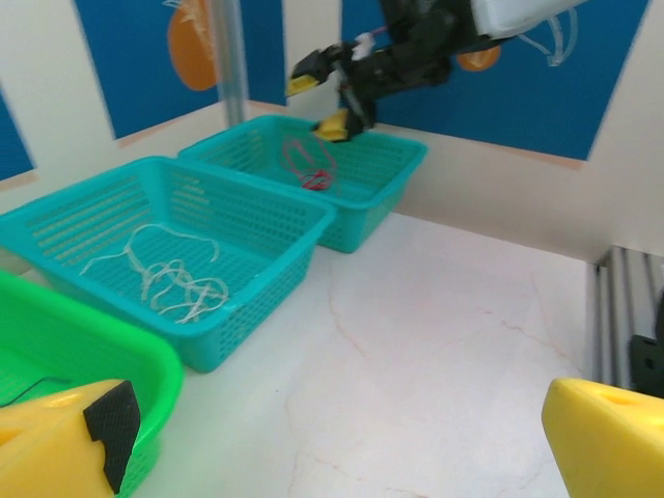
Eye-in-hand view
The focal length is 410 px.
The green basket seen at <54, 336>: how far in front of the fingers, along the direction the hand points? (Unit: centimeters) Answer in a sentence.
The gripper's remaining advance to be level with the green basket seen at <54, 336> is 24.1 centimeters.

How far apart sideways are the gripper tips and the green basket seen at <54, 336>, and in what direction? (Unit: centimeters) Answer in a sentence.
The lateral move that lines the hand up with the green basket seen at <54, 336> is 27.0 centimeters left.

